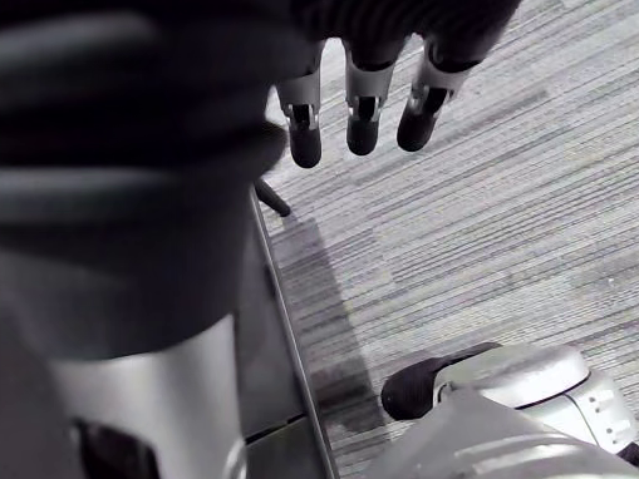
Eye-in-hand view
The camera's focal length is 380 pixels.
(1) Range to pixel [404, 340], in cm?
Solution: approx. 58.6cm
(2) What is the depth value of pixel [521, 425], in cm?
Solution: approx. 15.8cm
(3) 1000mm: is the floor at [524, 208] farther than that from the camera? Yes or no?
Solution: no
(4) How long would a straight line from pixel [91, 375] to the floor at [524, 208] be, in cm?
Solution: approx. 62.5cm
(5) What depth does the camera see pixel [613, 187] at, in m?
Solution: approx. 0.553m
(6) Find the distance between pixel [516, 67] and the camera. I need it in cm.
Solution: approx. 63.7cm
